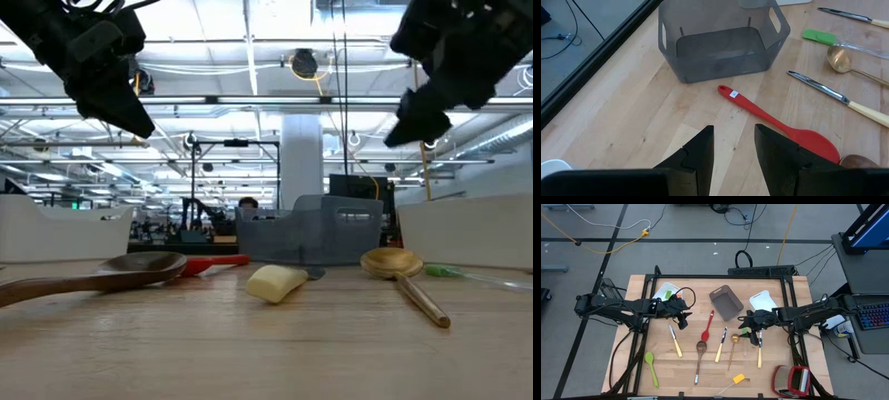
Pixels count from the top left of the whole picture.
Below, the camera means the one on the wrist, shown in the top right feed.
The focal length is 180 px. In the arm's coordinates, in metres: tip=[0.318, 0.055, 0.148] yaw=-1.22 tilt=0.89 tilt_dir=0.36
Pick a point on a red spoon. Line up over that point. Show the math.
Red spoon: at (774, 120)
Spot straight below the gripper: (725, 172)
Error right in the picture ~ 0.074 m
Error up in the picture ~ 0.070 m
Picture right, in the arm's axes = (cos(yaw), sin(yaw)) = (cos(-1.22), sin(-1.22)) = (0.344, -0.939)
Picture up, in the arm's axes = (-sin(yaw), cos(yaw)) = (0.939, 0.344)
Move = error right * picture right + error up * picture up = 0.074 * (0.344, -0.939) + 0.070 * (0.939, 0.344) = (0.091, -0.045) m
Target = tip + move = (0.318, 0.055) + (0.091, -0.045) = (0.409, 0.010) m
Length of the move = sqrt(0.091**2 + (-0.045)**2) = 0.102 m
Lined up already (within 0.02 m)? 0.102 >= 0.02, so no
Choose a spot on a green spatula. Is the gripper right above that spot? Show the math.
Green spatula: at (819, 37)
Spot straight below the gripper: (725, 172)
Error right in the picture ~ 0.194 m
Error up in the picture ~ 0.246 m
Picture right, in the arm's axes = (cos(yaw), sin(yaw)) = (cos(-1.22), sin(-1.22)) = (0.344, -0.939)
Picture up, in the arm's axes = (-sin(yaw), cos(yaw)) = (0.939, 0.344)
Move = error right * picture right + error up * picture up = 0.194 * (0.344, -0.939) + 0.246 * (0.939, 0.344) = (0.298, -0.098) m
Target = tip + move = (0.318, 0.055) + (0.298, -0.098) = (0.616, -0.043) m
Length of the move = sqrt(0.298**2 + (-0.098)**2) = 0.314 m
Lined up (within 0.02 m)? 0.314 >= 0.02, so no
